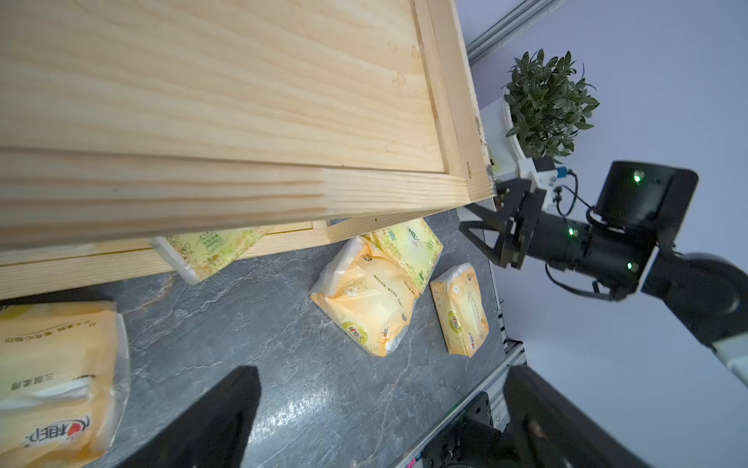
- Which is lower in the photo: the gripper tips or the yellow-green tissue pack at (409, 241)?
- The gripper tips.
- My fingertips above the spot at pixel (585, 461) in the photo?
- Yes.
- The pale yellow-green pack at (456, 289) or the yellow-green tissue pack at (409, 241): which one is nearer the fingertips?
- The yellow-green tissue pack.
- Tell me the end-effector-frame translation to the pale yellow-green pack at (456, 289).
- Right 0.135 m, down 0.199 m and forward 0.295 m.
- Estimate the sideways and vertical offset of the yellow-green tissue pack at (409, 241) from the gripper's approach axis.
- Right 0.048 m and down 0.101 m.
